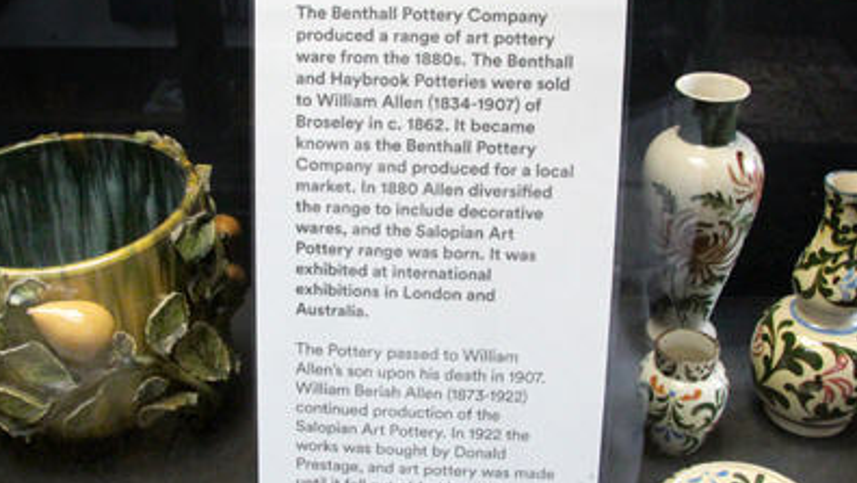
What is the distance between the ceramic pot rim @ (74,265) and the small white vase @ (700,202), measured point to point (centimetres)? No need to be exact.
=> Around 47 cm.
How far away from the viewer does the small white vase @ (700,202) sit (centimetres)? No need to be exact.
=> I'd estimate 129 cm.
Measured from the camera, is the green vase with floral pattern @ (825,321) farther than the white information placard? Write 1 for yes and 0 for no.
=> 1
Tell me the distance between the camera and the ceramic pot rim @ (74,265). (in centimetres) No need to be exact.
=> The ceramic pot rim @ (74,265) sits about 119 cm away.
Calculate the distance from the green vase with floral pattern @ (825,321) to the white information placard @ (433,254). (in centimetres) No need to be exact.
=> Straight line: 44 cm.
Tell me whether the point at (308,42) is closer to the camera than the point at (120,377). Write 1 for yes and 0 for no.
=> 1
please estimate depth for the point at (799,453)
(in centimetres) No need to be exact.
=> About 128 cm from the camera.
Between the point at (308,42) and the glazed ceramic planter @ (70,284), how far is it (centimetres)? No need to be exact.
=> Around 30 cm.
